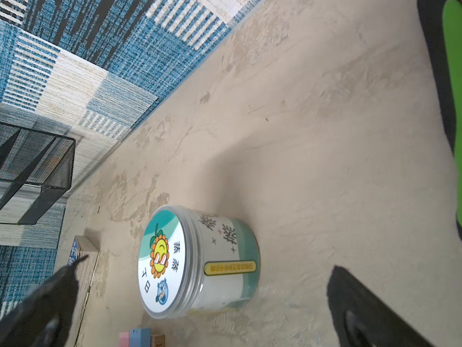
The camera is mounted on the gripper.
Question: Which direction would be a mistaken instruction for sliding from the pink block seen at (124, 335) over to the round jar in this image, left or right?
Answer: left

Question: Someone says the pink block seen at (124, 335) is nearer to the camera than the round jar. Are they right?
Answer: no

Question: Would a rule saying the gripper must be to the left of the pink block seen at (124, 335), in the camera's view, be satisfied?
Answer: no

Question: If the photo is cropped starting at the lower edge, would the round jar be removed before the pink block seen at (124, 335)?
Answer: no

Question: Working up from the photo's lower edge, would the round jar be met sooner than the pink block seen at (124, 335)?
Answer: no

Question: Which direction should the pink block seen at (124, 335) be pushed, away from the camera or toward the camera, so it ends up the same distance from the lens as the round jar?
Answer: toward the camera

